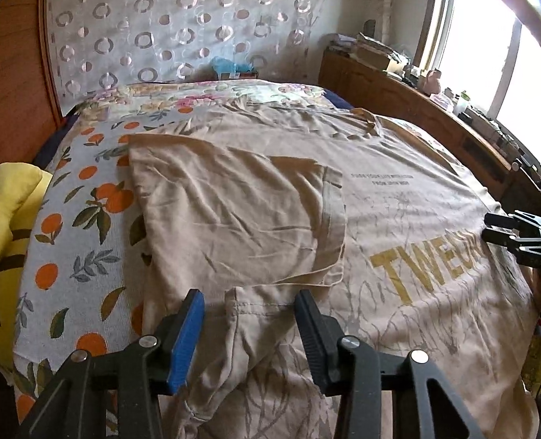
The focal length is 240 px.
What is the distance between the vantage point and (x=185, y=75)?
156.9 cm

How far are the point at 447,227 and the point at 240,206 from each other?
21.4cm

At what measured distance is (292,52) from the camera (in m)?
1.708

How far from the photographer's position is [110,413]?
6.6 centimetres

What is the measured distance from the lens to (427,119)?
1.156 metres

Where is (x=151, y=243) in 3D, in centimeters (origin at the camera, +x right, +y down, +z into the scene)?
(-7.0, 1.4, 13.0)

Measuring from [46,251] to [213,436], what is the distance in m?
0.160

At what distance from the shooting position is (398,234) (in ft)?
0.595

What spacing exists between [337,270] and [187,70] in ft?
6.436

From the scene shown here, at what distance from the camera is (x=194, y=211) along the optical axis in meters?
0.156

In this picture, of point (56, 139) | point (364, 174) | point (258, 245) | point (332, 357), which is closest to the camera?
point (332, 357)

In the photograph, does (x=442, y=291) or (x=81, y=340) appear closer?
(x=81, y=340)

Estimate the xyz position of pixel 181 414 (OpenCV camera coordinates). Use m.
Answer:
(-0.034, 0.078, 0.068)

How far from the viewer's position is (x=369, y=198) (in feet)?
0.677

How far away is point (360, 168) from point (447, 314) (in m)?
0.167

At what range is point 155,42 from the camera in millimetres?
1269

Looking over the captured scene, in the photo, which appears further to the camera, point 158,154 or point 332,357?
point 158,154

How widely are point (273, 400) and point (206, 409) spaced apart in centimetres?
3.2

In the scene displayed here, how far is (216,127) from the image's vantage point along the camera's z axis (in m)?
0.239

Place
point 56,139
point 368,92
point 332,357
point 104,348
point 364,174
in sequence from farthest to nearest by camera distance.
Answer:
1. point 368,92
2. point 56,139
3. point 364,174
4. point 104,348
5. point 332,357

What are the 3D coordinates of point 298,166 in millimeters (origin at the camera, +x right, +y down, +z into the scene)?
(25, -46, 205)

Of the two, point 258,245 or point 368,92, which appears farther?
point 368,92

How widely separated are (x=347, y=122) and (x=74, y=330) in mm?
389
